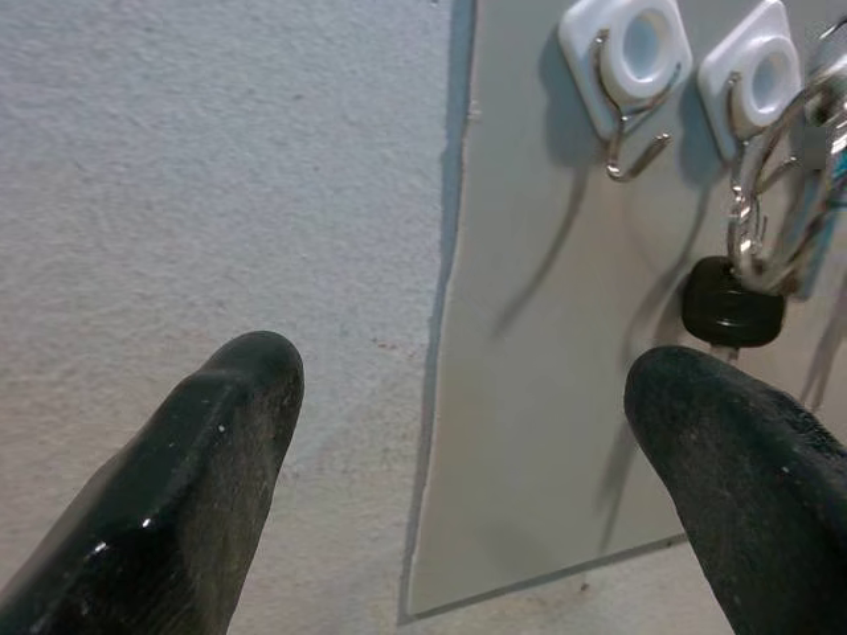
Estimate the camera's range to the black-headed key. No need to be exact. Spell it out.
two hundred three millimetres
how wide is the black-headed key, more than 50 millimetres?
no
